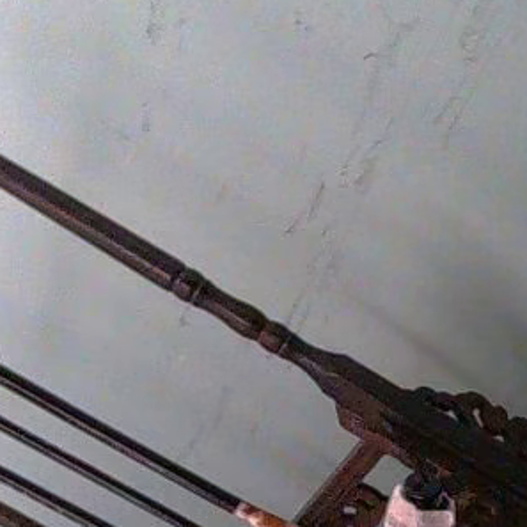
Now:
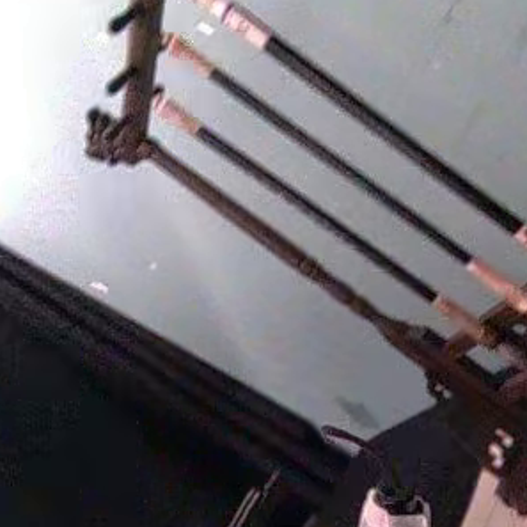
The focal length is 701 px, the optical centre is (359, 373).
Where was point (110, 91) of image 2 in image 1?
out of view
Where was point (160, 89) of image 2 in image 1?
out of view
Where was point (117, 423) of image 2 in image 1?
out of view
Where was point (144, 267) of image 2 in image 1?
out of view
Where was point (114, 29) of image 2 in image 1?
out of view
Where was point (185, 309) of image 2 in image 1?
out of view
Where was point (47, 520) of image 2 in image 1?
out of view
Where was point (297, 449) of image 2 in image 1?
out of view
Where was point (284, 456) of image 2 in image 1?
out of view
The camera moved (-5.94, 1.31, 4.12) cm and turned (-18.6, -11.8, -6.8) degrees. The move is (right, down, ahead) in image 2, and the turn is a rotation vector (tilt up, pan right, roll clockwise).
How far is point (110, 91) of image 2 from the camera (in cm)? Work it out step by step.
Same point in image 1: out of view, so can't triangulate
Depth by eye: about 35.9 cm
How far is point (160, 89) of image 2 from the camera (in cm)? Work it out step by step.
Same point in image 1: out of view, so can't triangulate
Depth by eye: about 41.2 cm
